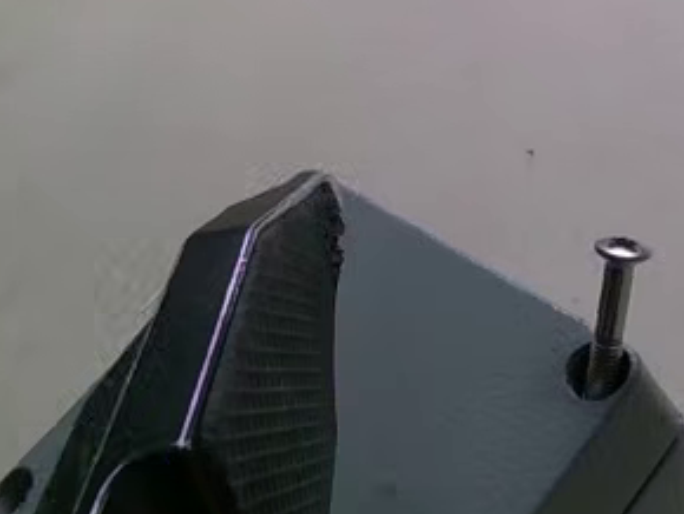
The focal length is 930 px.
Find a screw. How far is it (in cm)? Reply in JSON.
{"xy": [621, 253], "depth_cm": 9.1}
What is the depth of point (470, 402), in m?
0.105
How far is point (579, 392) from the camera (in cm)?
9.6
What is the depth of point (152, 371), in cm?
6.9
